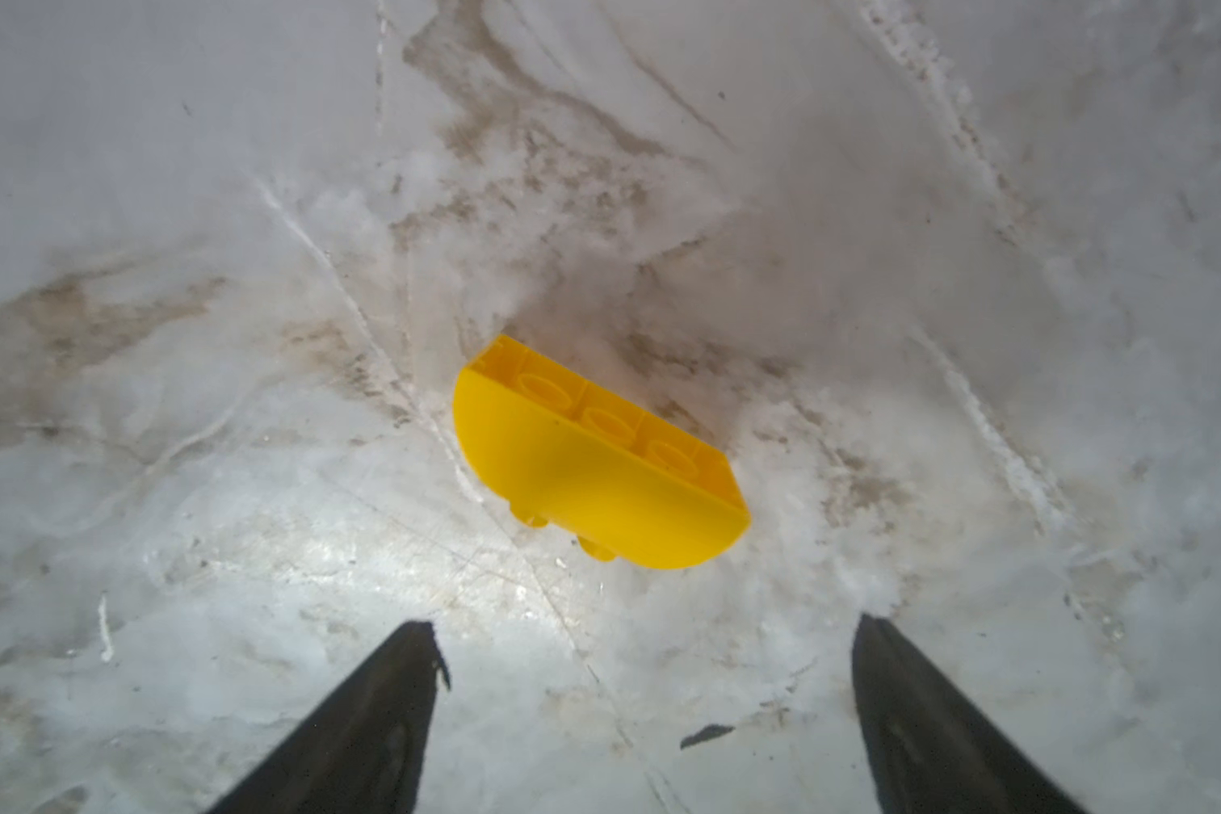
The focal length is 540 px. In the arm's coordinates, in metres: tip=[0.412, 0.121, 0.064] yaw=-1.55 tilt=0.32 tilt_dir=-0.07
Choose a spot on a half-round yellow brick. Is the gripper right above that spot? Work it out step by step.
Half-round yellow brick: pixel (597, 462)
Where the gripper would land: (645, 518)
Error right in the picture ≈ -0.010 m
Error up in the picture ≈ 0.026 m
Picture right, in the arm's axes = (cos(yaw), sin(yaw)) = (cos(-1.55), sin(-1.55)) = (0.021, -1.000)
Picture up, in the arm's axes = (-sin(yaw), cos(yaw)) = (1.000, 0.021)
Move = error right × picture right + error up × picture up = -0.010 × (0.021, -1.000) + 0.026 × (1.000, 0.021) = (0.026, 0.011) m
New position = tip + move = (0.412, 0.121) + (0.026, 0.011) = (0.438, 0.132) m
Distance to move = √(0.026² + 0.011²) = 0.028 m
Lined up (within 0.02 m)? 0.028 ≥ 0.02, so no
